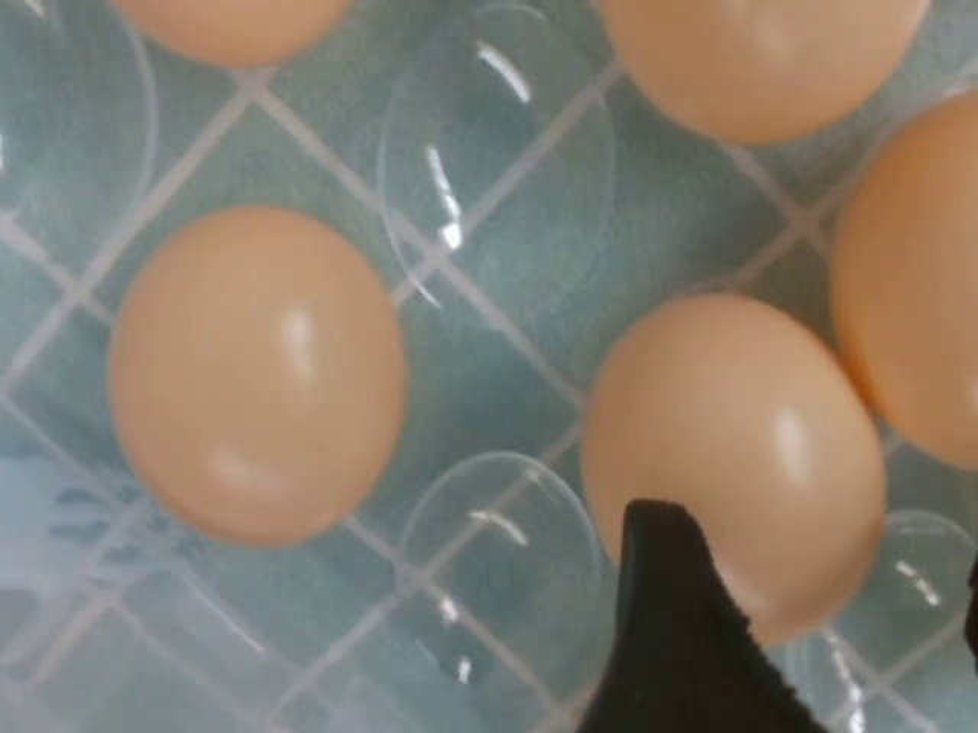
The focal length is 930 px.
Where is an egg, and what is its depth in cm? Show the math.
Location: (732, 457)
Edges: (598, 379), (879, 539)
Size in pixels = sqrt((879 - 598)^2 + (539 - 379)^2) = 323 px
True size ≈ 4.6 cm
Distance from the camera = focal length * true size / size in pixels = 930 * 4.6 / 323 = 13.2 cm
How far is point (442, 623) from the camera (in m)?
0.188
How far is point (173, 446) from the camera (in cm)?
12.8
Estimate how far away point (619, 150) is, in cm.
15.7
